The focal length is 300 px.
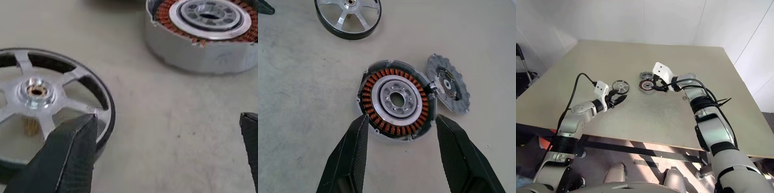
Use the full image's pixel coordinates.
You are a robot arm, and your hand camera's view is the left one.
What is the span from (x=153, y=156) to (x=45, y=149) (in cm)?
8.8

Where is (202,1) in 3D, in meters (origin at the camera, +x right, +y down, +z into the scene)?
(0.058, -0.074, 0.230)

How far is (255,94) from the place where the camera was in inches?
7.48

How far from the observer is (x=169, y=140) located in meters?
0.162

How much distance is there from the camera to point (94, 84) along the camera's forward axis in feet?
0.565

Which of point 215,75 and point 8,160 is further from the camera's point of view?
point 215,75

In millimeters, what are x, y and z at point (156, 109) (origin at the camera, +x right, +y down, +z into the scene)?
(17, 8, 179)

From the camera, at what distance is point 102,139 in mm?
142

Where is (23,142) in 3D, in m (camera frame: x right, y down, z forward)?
(-0.056, 0.025, 0.159)

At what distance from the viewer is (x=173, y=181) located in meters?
0.145

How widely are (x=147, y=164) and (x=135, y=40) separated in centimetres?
11.2

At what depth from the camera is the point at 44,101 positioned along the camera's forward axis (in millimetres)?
143

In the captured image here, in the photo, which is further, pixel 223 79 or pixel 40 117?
pixel 223 79

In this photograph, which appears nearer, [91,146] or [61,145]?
[61,145]

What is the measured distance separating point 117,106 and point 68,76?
0.117 feet

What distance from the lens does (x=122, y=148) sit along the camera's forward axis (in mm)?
158

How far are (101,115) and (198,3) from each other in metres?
0.130

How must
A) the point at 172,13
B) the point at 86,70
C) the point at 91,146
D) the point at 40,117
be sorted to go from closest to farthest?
the point at 91,146, the point at 40,117, the point at 86,70, the point at 172,13

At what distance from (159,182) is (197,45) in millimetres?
92

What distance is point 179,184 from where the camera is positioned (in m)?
0.144

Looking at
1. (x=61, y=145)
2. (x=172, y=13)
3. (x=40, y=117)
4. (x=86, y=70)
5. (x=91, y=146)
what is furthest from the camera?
(x=172, y=13)

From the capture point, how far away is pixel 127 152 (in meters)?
0.156

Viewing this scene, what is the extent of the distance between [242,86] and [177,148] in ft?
0.233
